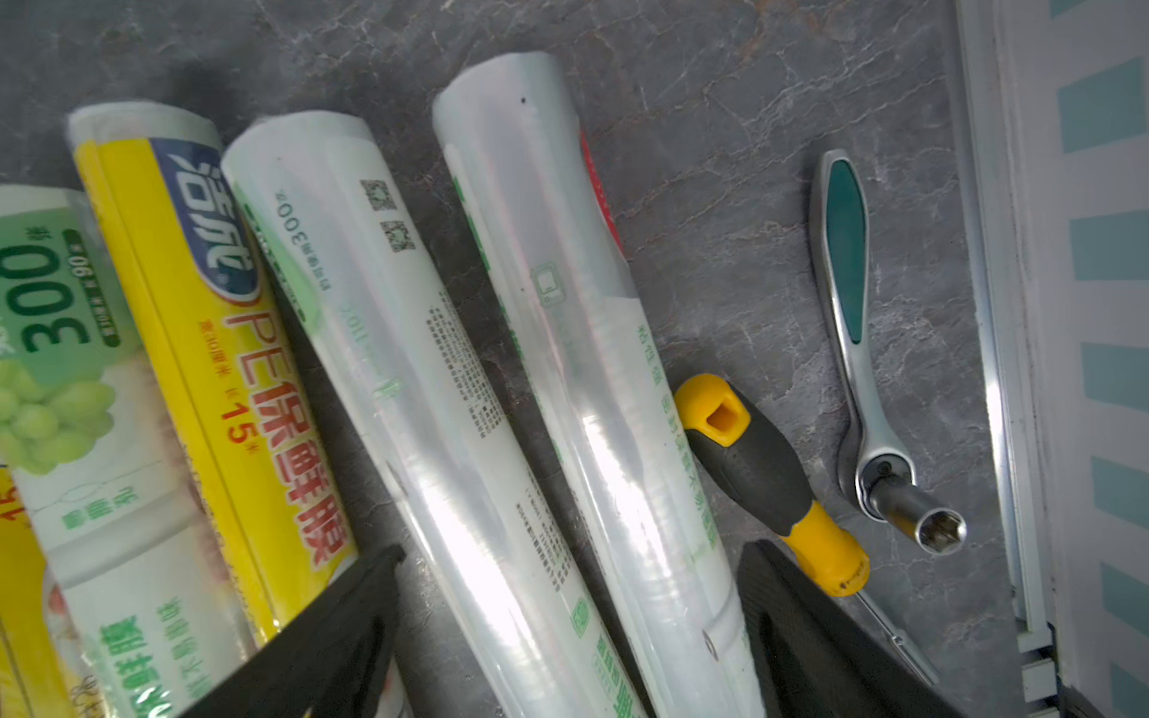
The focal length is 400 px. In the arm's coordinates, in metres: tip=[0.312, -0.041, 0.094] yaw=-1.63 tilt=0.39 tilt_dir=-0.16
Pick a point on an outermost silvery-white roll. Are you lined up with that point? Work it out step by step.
Outermost silvery-white roll: pixel (504, 118)
Where the gripper would land: (561, 483)
Offset right in the picture ≈ -0.019 m
Offset up in the picture ≈ 0.116 m
Picture right, in the arm's axes = (cos(yaw), sin(yaw)) = (cos(-1.63), sin(-1.63)) = (-0.059, -0.998)
Picture up, in the arm's axes = (-sin(yaw), cos(yaw)) = (0.998, -0.059)
Move = offset right × picture right + offset up × picture up = -0.019 × (-0.059, -0.998) + 0.116 × (0.998, -0.059) = (0.117, 0.012) m
New position = tip + move = (0.312, -0.041) + (0.117, 0.012) = (0.429, -0.029) m
Distance to move = √(0.117² + 0.012²) = 0.118 m
Lined up (within 0.02 m)? 0.118 ≥ 0.02, so no
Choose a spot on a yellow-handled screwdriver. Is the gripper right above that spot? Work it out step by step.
Yellow-handled screwdriver: pixel (748, 457)
Where the gripper would land: (561, 483)
Offset right in the picture ≈ 0.073 m
Offset up in the picture ≈ 0.008 m
Picture right, in the arm's axes = (cos(yaw), sin(yaw)) = (cos(-1.63), sin(-1.63)) = (-0.059, -0.998)
Picture up, in the arm's axes = (-sin(yaw), cos(yaw)) = (0.998, -0.059)
Move = offset right × picture right + offset up × picture up = 0.073 × (-0.059, -0.998) + 0.008 × (0.998, -0.059) = (0.004, -0.073) m
New position = tip + move = (0.312, -0.041) + (0.004, -0.073) = (0.316, -0.114) m
Distance to move = √(0.004² + (-0.073)²) = 0.073 m
Lined up (within 0.02 m)? 0.073 ≥ 0.02, so no
